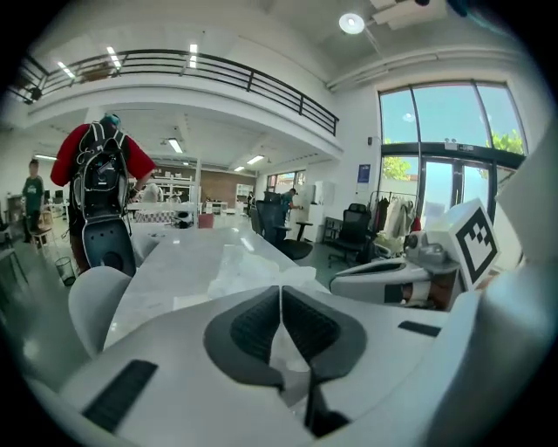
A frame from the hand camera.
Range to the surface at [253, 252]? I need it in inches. roughly 27.1 in
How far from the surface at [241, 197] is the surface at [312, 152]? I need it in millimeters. roughly 3297 mm
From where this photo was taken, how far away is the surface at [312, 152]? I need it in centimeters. roughly 347.2 cm
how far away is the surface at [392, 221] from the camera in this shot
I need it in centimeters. roughly 203.0 cm
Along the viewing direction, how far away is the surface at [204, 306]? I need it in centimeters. roughly 6.8 cm
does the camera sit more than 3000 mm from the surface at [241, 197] yep
